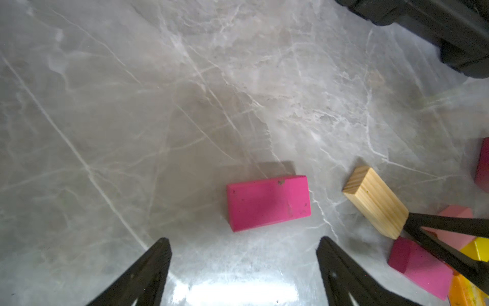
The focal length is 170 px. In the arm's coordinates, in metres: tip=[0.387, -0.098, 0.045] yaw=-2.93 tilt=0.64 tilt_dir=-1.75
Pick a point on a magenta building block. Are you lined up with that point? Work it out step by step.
Magenta building block: at (268, 202)
Spot straight below the gripper: (231, 229)
Gap right in the image ~ 0.024 m
Gap up in the image ~ 0.019 m
Image right, in the arm's axes = (cos(yaw), sin(yaw)) = (cos(-2.93), sin(-2.93)) = (-0.978, -0.210)
Image up, in the arm's axes = (-sin(yaw), cos(yaw)) = (0.210, -0.978)
Move = gap right * image right + gap up * image up = 0.024 * (-0.978, -0.210) + 0.019 * (0.210, -0.978) = (-0.019, -0.024) m
New position = tip + move = (0.387, -0.098) + (-0.019, -0.024) = (0.368, -0.122) m
Distance to move = sqrt((-0.019)**2 + (-0.024)**2) = 0.031 m
Lined up (within 0.02 m)? 0.031 >= 0.02, so no
